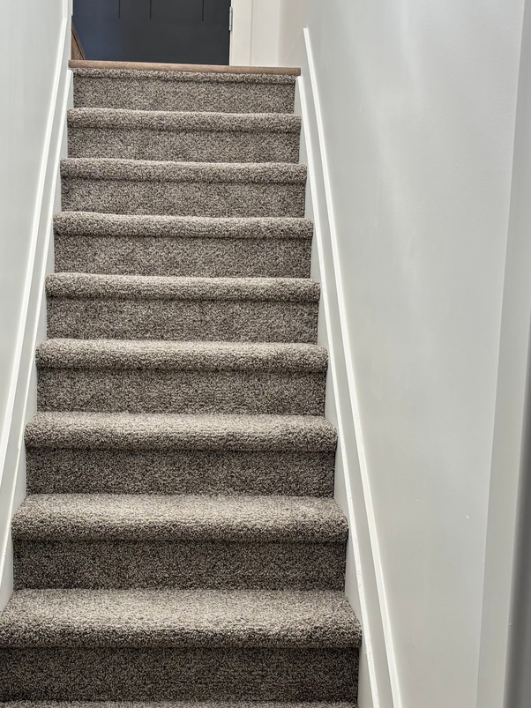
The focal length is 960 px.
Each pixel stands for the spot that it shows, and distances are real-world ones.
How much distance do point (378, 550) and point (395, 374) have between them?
1.20 feet

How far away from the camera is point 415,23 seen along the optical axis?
6.14 feet

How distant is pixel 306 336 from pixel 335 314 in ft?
0.62

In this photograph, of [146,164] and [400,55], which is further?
[146,164]

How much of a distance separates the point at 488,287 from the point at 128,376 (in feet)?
4.37

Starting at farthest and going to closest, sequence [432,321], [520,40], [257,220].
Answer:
1. [257,220]
2. [432,321]
3. [520,40]

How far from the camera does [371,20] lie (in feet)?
7.63

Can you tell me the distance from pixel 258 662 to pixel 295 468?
0.55 m

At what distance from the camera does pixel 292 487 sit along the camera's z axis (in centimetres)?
239

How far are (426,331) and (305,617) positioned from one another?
70 cm

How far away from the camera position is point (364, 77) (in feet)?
7.79

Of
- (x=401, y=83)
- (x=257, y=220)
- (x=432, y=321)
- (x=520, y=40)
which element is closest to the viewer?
(x=520, y=40)

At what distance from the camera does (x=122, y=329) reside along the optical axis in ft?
8.82

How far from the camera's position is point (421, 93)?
5.93 feet

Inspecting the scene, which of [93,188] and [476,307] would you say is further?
[93,188]

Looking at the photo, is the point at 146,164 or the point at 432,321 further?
the point at 146,164

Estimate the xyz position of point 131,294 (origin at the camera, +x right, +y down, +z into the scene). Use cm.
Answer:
(-37, -17, 270)

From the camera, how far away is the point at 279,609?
6.79 ft

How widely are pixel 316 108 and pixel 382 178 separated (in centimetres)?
113

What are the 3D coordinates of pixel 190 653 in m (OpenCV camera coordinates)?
(-0.16, 0.63, 1.97)

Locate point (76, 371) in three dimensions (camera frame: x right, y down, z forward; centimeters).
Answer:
(-50, 5, 252)

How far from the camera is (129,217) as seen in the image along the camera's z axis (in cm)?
292

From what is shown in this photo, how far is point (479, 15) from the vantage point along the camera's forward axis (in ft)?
4.87
